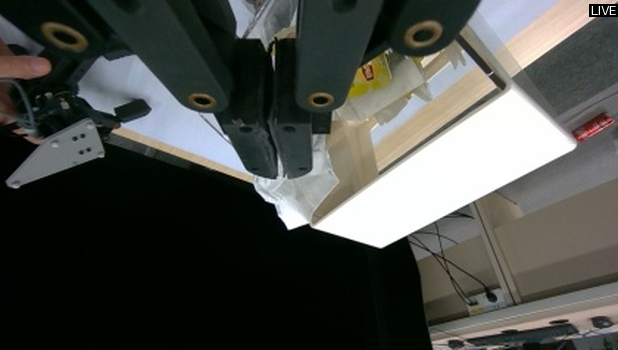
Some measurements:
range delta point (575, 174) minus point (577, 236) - 50 cm
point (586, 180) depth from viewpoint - 177 cm
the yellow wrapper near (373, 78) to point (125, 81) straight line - 35 cm
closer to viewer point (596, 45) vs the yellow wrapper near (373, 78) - The yellow wrapper near (373, 78)
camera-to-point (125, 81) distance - 40 cm
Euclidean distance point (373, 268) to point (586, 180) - 138 cm
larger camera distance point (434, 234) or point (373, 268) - Point (434, 234)
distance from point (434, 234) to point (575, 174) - 84 cm
